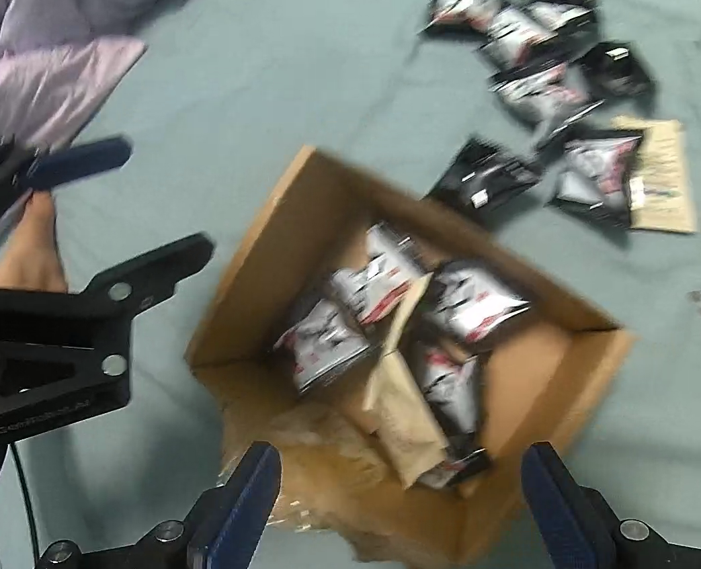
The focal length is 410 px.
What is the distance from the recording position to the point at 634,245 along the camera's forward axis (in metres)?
0.191

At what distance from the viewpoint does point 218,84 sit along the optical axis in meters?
0.320

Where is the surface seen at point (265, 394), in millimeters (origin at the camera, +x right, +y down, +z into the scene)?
(-48, 59, 218)

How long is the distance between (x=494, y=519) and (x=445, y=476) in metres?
0.050

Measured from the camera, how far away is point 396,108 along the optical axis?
0.836ft

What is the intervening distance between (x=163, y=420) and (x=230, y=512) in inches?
9.40

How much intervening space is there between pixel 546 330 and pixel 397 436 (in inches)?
3.82

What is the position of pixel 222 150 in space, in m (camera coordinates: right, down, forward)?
(-0.101, -0.106, 0.300)

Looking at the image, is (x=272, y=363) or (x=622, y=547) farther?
(x=272, y=363)

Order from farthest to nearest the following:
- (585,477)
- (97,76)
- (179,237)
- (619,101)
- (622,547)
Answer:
(97,76), (179,237), (619,101), (585,477), (622,547)

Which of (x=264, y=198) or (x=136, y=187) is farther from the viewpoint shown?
(x=136, y=187)

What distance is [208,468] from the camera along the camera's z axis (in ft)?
0.851

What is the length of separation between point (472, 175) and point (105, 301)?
0.181 metres

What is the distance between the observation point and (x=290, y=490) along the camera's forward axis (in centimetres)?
16.4

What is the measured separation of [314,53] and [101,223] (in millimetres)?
244

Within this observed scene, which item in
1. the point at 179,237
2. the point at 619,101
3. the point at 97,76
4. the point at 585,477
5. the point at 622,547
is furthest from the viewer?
the point at 97,76

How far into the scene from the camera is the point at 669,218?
0.600 feet

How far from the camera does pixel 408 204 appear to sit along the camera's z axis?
0.633ft

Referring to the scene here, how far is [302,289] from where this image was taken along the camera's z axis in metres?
0.251

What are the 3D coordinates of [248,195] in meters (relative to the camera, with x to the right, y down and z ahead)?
(-0.072, -0.064, 0.282)

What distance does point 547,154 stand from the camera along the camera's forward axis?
21.6 centimetres

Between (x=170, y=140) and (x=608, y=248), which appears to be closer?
(x=608, y=248)

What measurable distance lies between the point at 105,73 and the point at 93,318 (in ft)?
1.480
